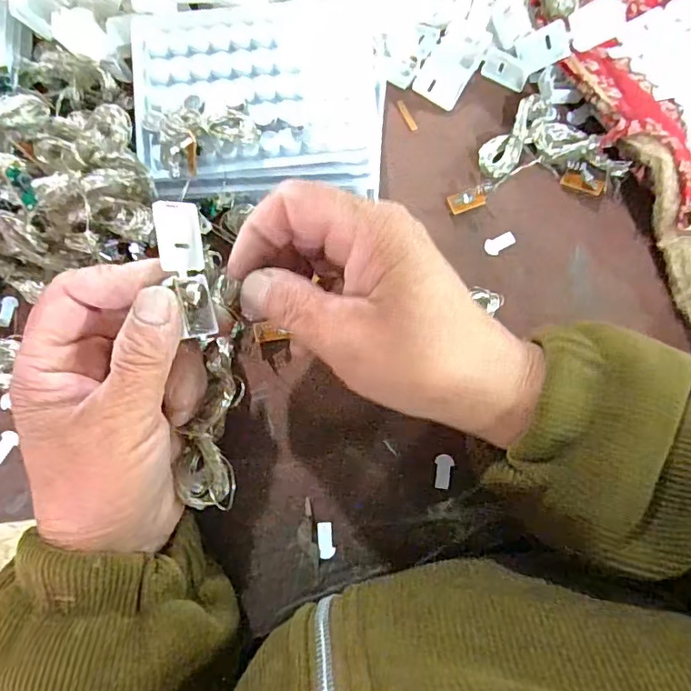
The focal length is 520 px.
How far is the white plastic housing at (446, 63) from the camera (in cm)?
30.4
